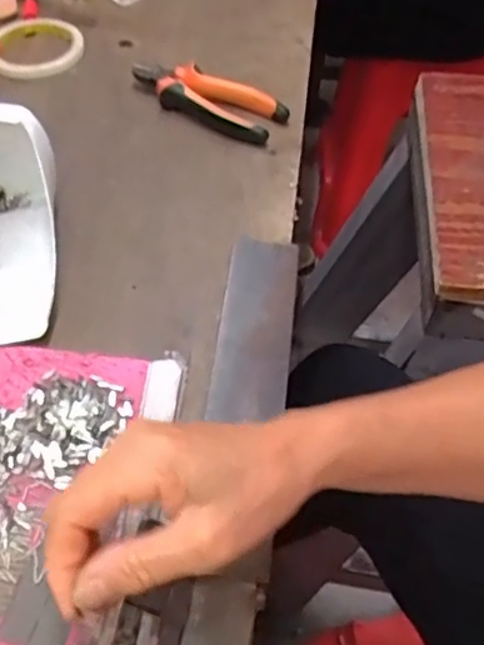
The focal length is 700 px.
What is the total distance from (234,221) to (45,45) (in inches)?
13.04

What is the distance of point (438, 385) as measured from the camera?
381mm

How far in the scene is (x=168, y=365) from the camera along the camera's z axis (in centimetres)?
45.0

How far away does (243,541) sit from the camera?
0.972 ft

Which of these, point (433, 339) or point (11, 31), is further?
point (11, 31)

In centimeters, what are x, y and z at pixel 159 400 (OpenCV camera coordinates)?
(-5.2, 4.8, 43.4)

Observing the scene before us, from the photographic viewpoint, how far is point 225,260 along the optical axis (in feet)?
1.703

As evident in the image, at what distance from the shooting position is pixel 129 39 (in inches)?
28.21

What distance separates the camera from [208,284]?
1.663 ft

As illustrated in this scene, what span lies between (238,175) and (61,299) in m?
0.191

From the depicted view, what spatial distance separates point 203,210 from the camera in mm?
557

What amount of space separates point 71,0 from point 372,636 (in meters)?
0.910

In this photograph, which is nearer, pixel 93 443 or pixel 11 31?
pixel 93 443

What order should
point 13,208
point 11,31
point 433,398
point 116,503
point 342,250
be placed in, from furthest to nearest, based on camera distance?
point 342,250
point 11,31
point 13,208
point 433,398
point 116,503

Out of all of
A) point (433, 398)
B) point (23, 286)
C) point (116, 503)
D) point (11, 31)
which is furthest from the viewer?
point (11, 31)

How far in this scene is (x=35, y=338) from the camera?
45.7 cm

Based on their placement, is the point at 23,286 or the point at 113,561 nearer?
the point at 113,561

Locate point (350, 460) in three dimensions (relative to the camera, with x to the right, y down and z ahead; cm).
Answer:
(5.1, 6.5, 33.8)

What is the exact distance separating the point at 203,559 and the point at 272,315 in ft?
0.739

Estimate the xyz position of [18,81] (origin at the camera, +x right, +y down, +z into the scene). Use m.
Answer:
(-0.219, -0.235, 0.657)

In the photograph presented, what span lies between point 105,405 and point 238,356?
0.310 ft

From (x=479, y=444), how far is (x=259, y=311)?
0.177 meters

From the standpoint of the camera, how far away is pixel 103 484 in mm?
290
